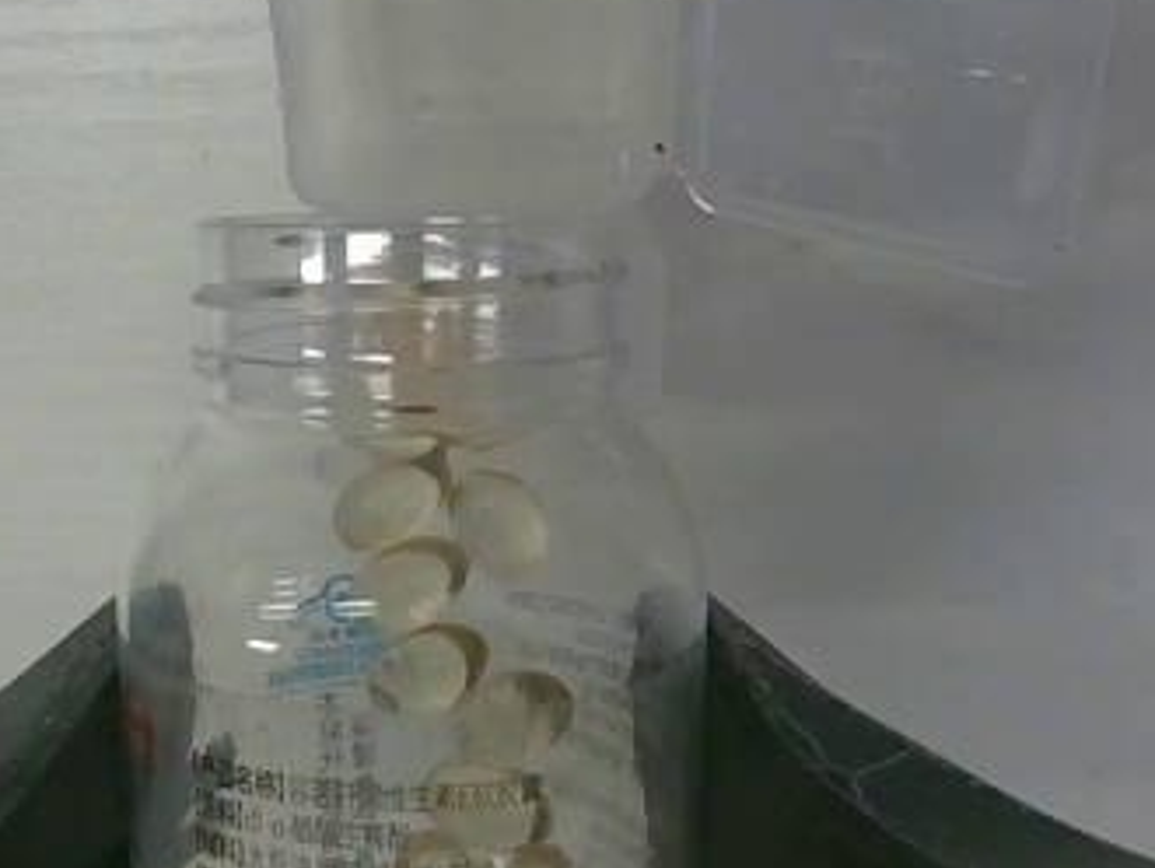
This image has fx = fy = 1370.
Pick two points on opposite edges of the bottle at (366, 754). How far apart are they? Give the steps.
True span ≈ 4.7 cm
Endpoints: (134, 754), (698, 754)
Span in pixels = 698 - 134 = 564 px
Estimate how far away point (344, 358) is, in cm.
10.4
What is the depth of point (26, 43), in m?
0.158
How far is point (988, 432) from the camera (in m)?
0.175
